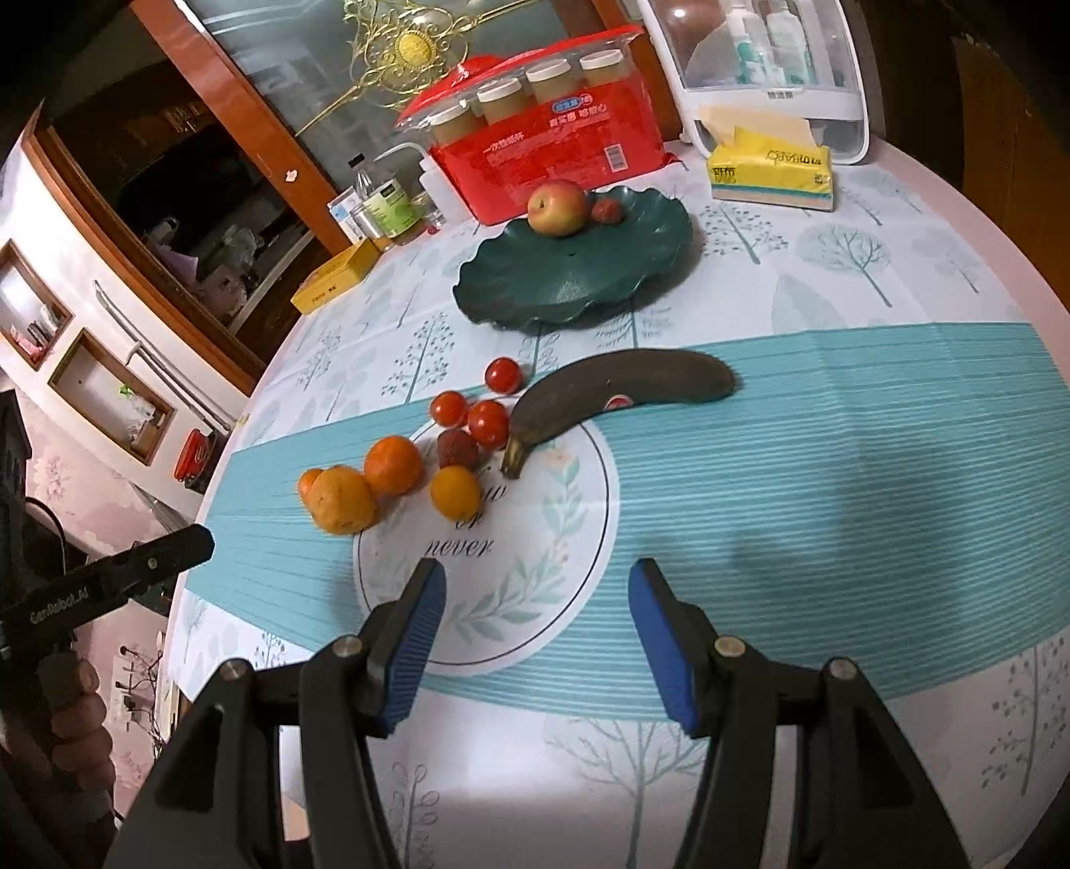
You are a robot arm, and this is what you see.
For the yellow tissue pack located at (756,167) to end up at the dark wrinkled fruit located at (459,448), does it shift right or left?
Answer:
Left.
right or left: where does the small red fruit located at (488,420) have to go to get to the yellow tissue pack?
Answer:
Right.
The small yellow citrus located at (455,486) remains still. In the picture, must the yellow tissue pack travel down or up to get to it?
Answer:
Down.
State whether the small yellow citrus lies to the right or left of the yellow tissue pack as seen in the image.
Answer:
Left.
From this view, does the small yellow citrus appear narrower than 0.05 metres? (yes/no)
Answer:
Yes.
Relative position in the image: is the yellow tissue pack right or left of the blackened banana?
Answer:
Right.
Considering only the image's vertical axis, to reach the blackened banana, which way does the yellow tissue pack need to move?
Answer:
Down.
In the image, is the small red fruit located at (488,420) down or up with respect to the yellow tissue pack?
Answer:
Down.
